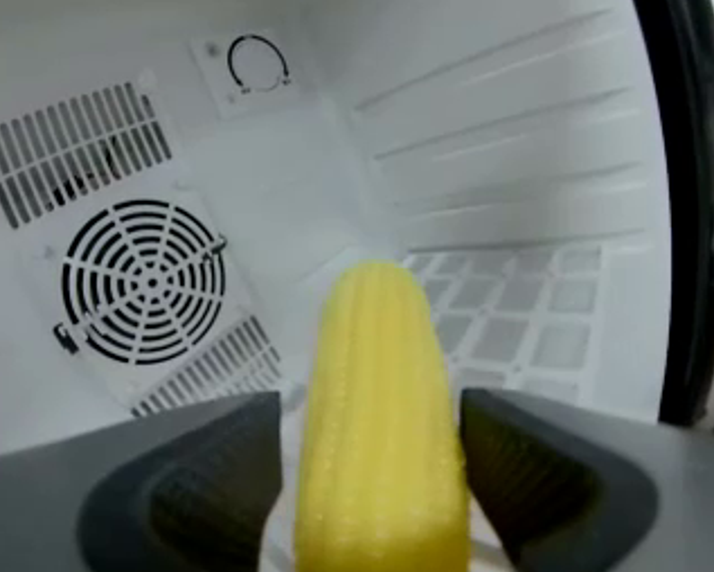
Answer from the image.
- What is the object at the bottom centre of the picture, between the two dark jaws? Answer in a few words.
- A yellow ear of corn
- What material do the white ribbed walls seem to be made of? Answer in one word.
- Plastic
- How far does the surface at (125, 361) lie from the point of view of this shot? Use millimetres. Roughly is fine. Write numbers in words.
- one hundred fifty-seven millimetres
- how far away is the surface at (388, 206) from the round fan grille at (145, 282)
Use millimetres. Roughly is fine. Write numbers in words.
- one hundred eighty-four millimetres
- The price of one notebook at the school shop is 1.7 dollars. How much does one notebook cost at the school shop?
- One notebook costs 1.7 dollars.
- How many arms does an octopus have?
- An octopus has eight arms.
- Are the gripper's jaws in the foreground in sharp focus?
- No, the gripper's jaws look soft and blurry.
